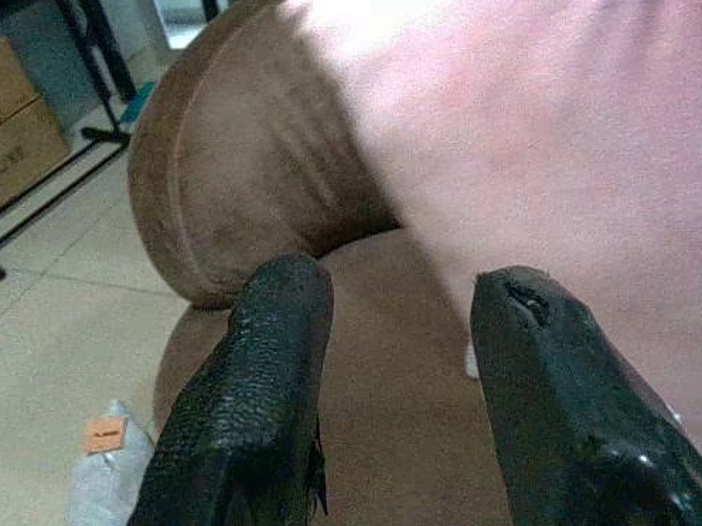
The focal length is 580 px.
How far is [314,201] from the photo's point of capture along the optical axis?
763 millimetres

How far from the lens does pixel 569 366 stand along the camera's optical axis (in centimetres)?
6.8

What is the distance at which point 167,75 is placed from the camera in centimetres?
70.2

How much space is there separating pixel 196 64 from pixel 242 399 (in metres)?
0.695

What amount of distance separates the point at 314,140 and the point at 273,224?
11.8cm

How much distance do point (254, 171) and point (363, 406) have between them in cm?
30.7

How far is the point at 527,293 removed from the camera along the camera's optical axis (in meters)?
0.084

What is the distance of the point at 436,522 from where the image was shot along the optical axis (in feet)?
1.671

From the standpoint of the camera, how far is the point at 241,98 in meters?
0.685

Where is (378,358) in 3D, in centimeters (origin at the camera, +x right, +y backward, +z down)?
(3.1, -63.8, 10.4)

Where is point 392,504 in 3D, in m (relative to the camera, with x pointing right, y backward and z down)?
(0.038, -0.527, 0.216)

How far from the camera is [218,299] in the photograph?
2.449 feet

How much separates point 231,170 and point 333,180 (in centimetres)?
14.2

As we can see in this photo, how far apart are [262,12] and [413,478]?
22.13 inches

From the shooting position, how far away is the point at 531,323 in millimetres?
77

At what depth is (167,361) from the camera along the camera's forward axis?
73.9 centimetres

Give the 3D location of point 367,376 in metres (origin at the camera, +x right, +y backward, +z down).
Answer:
(0.018, -0.622, 0.120)
